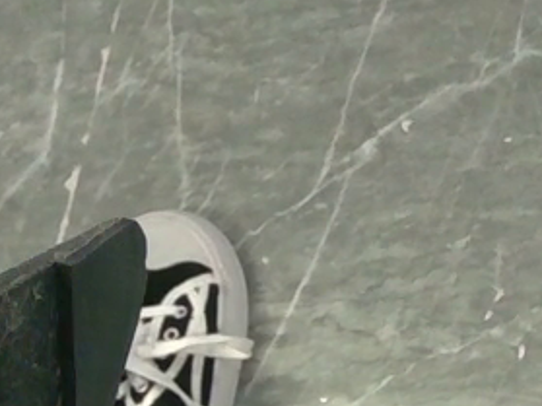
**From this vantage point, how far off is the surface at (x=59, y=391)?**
0.123 m.

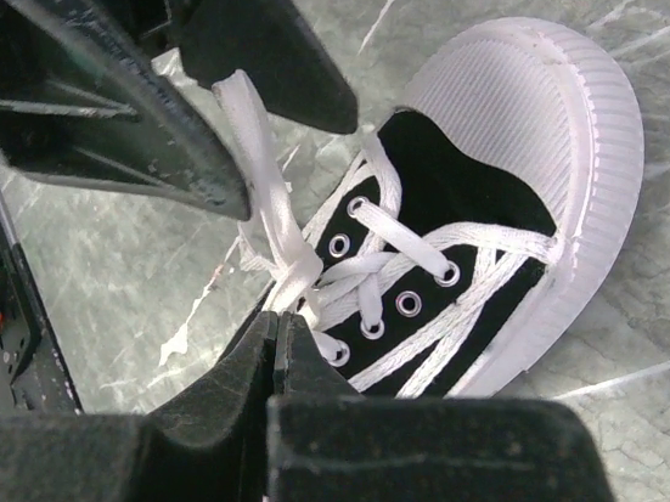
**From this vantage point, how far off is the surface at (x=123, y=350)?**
0.368 m.

